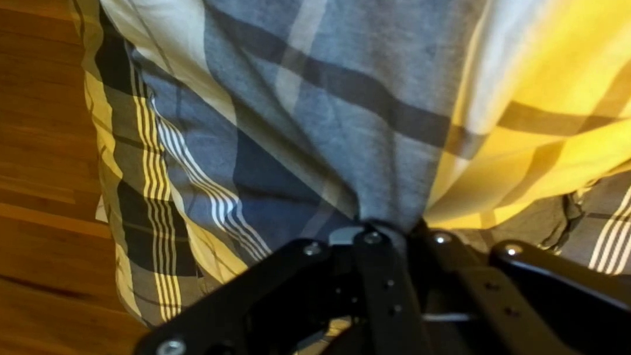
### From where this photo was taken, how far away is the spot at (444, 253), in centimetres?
About 12.1 centimetres from the camera.

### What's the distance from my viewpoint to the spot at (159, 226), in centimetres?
64.1 centimetres.

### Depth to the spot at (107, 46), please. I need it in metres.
Roughly 0.536 metres.

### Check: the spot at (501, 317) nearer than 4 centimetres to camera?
nope

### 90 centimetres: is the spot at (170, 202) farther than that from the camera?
nope

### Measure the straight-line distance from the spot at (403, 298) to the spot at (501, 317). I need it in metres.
Around 0.020 metres.

